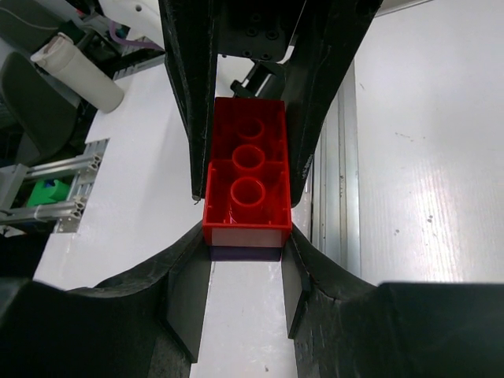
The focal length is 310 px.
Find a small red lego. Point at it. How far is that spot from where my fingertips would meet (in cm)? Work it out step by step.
Where the fingertips would meet: at (246, 226), depth ≈ 14.9 cm
Small red lego: at (247, 204), depth ≈ 12.5 cm
Ahead = object depth − fingertip depth = 12.5 − 14.9 = -2.4 cm
Right of the fingertips ≈ 0.1 cm
Down from the fingertips ≈ -1.2 cm
Straight-line distance = √(ahead² + right² + down²) = √((-2.4)² + 0.1² + (-1.2)²) = 2.7 cm
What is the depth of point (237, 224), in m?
0.111
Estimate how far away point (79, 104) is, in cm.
216.8
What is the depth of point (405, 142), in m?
0.428
